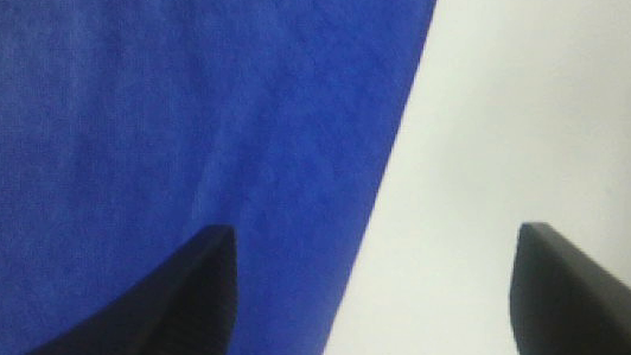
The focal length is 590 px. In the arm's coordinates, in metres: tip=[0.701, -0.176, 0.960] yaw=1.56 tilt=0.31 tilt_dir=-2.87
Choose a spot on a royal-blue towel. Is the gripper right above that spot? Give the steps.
Royal-blue towel: pixel (212, 12)
Where the gripper would land: (398, 142)
Gap right in the image: about -0.107 m
Gap up in the image: about 0.075 m
Image right, in the arm's axes = (cos(yaw), sin(yaw)) = (cos(1.56), sin(1.56)) = (0.011, 1.000)
Image up, in the arm's axes = (-sin(yaw), cos(yaw)) = (-1.000, 0.011)
Move = gap right * image right + gap up * image up = -0.107 * (0.011, 1.000) + 0.075 * (-1.000, 0.011) = (-0.076, -0.106) m
New position = tip + move = (0.701, -0.176) + (-0.076, -0.106) = (0.625, -0.282) m
Distance to move = sqrt((-0.076)^2 + (-0.106)^2) = 0.130 m
Lined up (within 0.02 m)? 0.130 >= 0.02, so no
